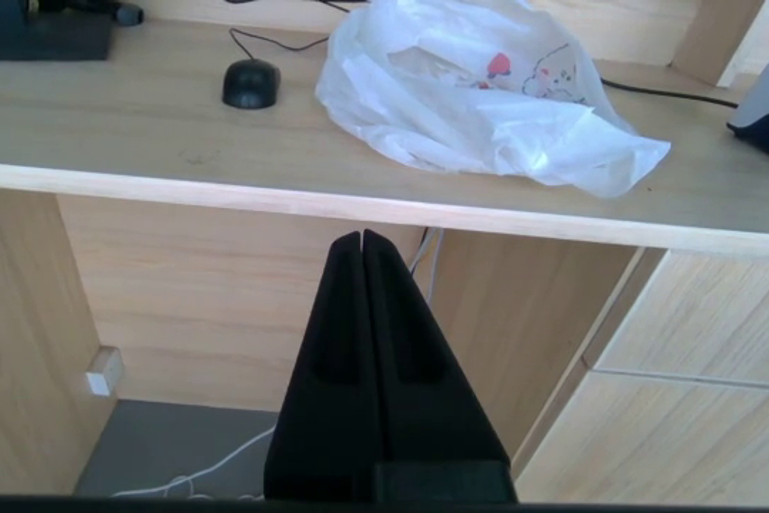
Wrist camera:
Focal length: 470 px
Q: After mirroring the image left-to-right, is the black mouse on the right or left side?
A: right
Q: Would a gripper entering from the right border of the photo reach the black mouse sooner than one entering from the left border?
A: no
